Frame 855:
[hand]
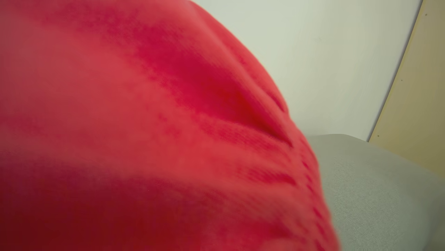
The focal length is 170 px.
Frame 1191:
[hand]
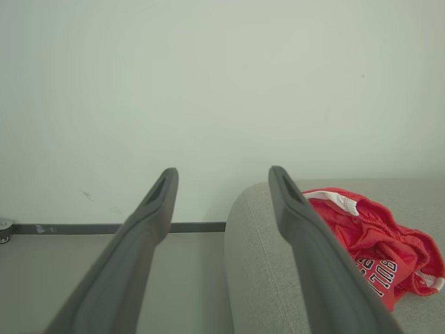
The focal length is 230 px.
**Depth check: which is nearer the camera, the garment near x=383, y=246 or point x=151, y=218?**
Point x=151, y=218.

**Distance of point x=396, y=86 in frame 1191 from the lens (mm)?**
695 mm.

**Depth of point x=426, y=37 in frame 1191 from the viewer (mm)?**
642 mm.

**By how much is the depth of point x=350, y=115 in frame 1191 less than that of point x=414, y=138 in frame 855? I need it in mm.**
503 mm.

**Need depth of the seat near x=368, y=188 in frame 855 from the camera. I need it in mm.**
539 mm.

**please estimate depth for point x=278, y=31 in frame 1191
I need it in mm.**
612 mm.

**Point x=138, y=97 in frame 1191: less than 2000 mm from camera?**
Yes.

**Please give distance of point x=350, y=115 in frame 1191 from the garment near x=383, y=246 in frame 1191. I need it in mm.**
534 mm.

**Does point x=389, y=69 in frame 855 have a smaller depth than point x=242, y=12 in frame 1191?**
No.

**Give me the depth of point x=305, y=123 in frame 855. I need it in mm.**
1085 mm.

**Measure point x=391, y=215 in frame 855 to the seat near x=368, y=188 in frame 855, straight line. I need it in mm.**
97 mm.

